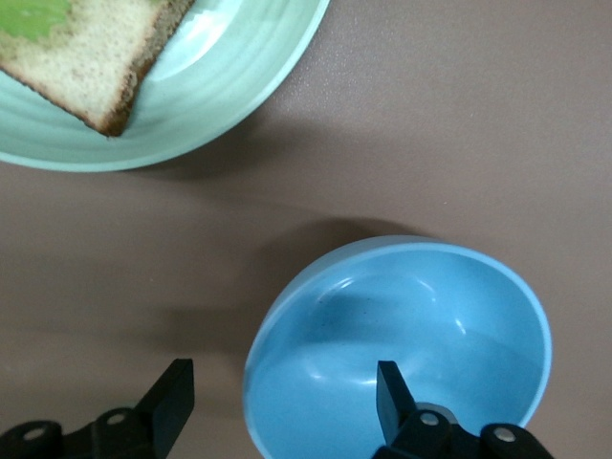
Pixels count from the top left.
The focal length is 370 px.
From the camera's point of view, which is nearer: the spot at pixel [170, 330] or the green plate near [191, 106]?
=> the green plate near [191, 106]
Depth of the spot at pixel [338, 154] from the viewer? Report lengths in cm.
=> 18 cm
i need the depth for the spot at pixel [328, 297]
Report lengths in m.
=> 0.19 m
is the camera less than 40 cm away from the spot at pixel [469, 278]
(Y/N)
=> Y
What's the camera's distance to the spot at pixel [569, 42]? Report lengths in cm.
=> 18 cm
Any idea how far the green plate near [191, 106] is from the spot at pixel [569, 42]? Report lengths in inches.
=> 7 in
